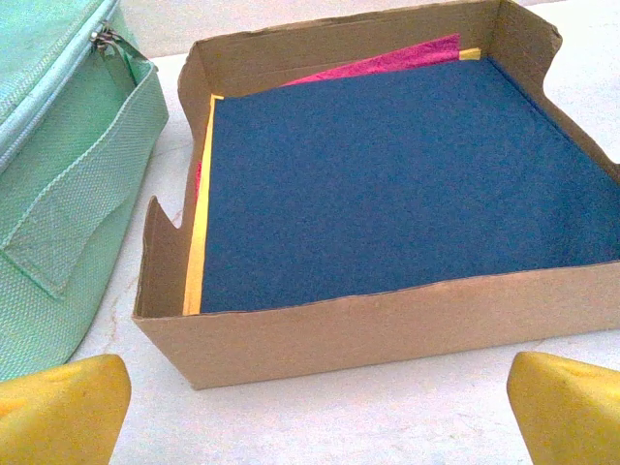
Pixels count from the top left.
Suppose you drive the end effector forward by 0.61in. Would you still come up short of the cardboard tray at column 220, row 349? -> yes
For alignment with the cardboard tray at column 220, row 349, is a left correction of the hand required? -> yes
